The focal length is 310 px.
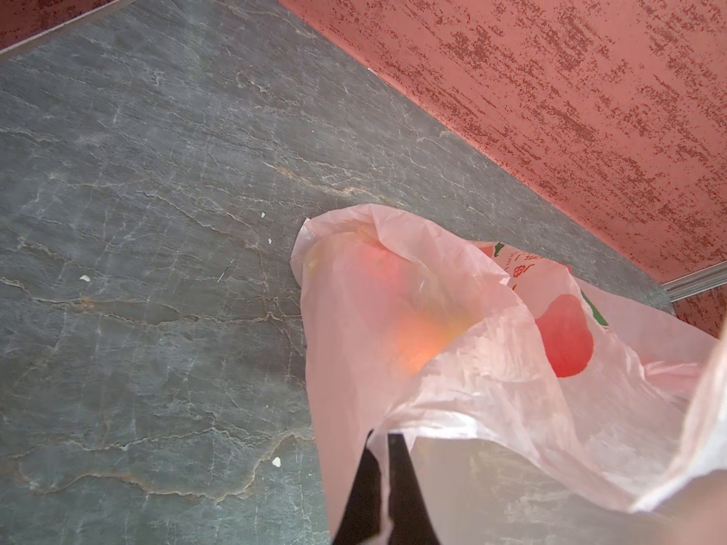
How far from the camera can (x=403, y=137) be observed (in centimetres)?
49.5

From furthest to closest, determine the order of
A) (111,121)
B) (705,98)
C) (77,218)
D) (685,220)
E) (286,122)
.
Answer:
(685,220)
(705,98)
(286,122)
(111,121)
(77,218)

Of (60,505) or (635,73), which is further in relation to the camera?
(635,73)

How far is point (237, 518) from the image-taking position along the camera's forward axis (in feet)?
0.712

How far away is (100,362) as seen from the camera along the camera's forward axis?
224 mm

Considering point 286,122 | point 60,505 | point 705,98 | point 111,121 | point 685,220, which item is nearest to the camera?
point 60,505

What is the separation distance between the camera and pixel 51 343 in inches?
8.59

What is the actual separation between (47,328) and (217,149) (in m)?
0.203

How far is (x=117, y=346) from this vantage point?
0.758 feet

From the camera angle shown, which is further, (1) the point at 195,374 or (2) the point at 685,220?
(2) the point at 685,220

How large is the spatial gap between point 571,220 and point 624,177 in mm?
115

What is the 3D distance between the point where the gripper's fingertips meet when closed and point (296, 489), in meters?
0.185

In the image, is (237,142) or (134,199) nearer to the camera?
(134,199)

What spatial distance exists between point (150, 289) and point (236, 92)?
0.251m

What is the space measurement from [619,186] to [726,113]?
16.9cm

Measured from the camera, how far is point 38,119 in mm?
275

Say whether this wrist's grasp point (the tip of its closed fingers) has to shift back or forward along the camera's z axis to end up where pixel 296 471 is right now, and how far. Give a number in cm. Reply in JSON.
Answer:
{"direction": "forward", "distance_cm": 14.8}

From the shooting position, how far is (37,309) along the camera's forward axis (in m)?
0.223

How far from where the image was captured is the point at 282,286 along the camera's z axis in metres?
0.301

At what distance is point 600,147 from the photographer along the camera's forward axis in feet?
1.787

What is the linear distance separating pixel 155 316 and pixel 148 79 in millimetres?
247

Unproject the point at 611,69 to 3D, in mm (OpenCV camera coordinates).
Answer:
(391, -300, 454)

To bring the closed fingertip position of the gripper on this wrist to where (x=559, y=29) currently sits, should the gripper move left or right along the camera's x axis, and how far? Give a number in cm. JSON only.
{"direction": "right", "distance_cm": 29.0}

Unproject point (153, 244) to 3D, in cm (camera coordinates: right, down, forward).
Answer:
(-17.4, -2.2, 27.0)

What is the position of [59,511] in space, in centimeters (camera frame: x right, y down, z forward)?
(-17.2, 12.8, 18.9)

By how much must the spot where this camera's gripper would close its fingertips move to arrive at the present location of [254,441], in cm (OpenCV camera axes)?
(-8.8, 6.9, 14.5)

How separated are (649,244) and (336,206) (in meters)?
0.761
